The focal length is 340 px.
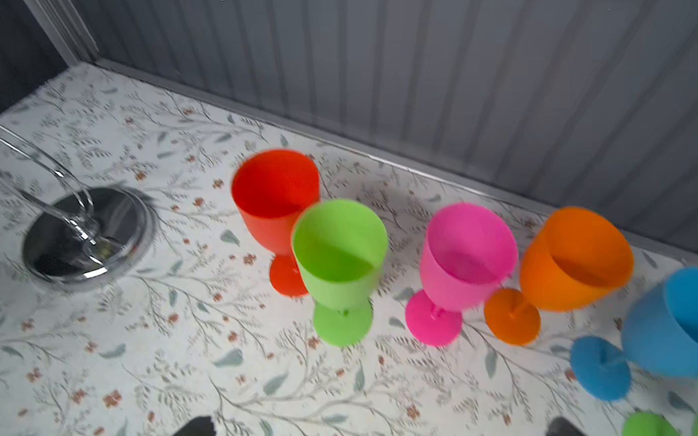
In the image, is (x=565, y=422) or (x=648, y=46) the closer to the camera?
(x=565, y=422)

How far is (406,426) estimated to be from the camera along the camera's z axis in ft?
1.172

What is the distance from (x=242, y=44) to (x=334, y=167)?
0.784 feet

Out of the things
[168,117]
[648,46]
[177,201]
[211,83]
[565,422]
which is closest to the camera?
[565,422]

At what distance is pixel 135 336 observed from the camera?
0.421 m

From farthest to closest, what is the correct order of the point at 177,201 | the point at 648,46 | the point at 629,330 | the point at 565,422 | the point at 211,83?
the point at 211,83 → the point at 177,201 → the point at 648,46 → the point at 629,330 → the point at 565,422

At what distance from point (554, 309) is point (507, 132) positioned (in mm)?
273

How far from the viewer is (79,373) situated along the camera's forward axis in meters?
0.398

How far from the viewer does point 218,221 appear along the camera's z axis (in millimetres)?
514

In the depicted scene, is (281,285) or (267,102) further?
(267,102)

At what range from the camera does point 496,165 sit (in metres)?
0.547

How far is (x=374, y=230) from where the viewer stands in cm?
31.9

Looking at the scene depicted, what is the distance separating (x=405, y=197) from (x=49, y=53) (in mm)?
717

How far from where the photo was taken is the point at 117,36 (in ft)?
2.315

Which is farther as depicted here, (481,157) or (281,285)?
(481,157)

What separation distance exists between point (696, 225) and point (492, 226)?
0.415 metres

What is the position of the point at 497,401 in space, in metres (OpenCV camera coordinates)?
(0.173, 0.201, 0.368)

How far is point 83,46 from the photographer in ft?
2.418

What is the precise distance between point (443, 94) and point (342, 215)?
0.279 metres

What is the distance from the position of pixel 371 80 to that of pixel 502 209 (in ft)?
0.918

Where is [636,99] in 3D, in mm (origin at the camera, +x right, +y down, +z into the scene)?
(351, -136, 392)

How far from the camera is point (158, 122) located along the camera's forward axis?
2.057 ft

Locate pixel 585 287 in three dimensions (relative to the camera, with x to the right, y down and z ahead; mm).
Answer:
(204, 56, 271)
